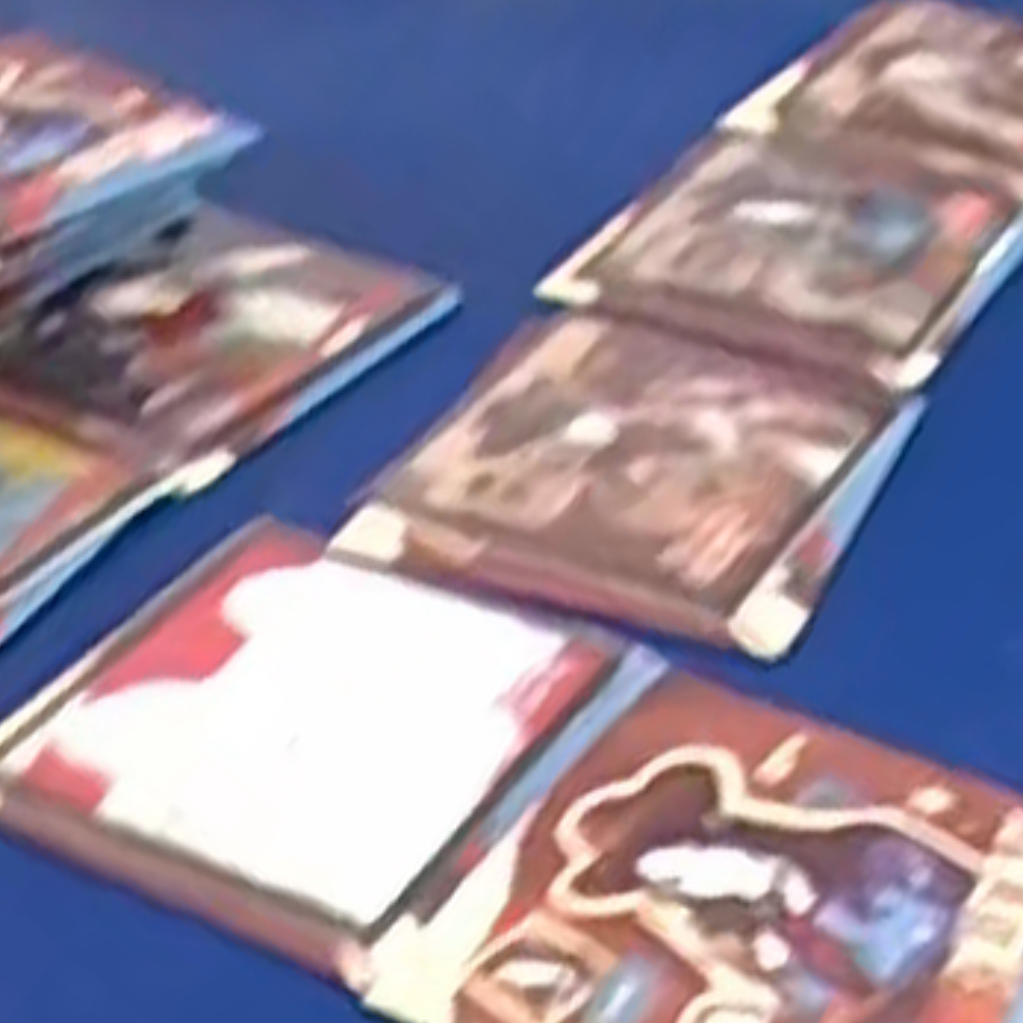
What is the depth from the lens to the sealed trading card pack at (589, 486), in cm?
61.6
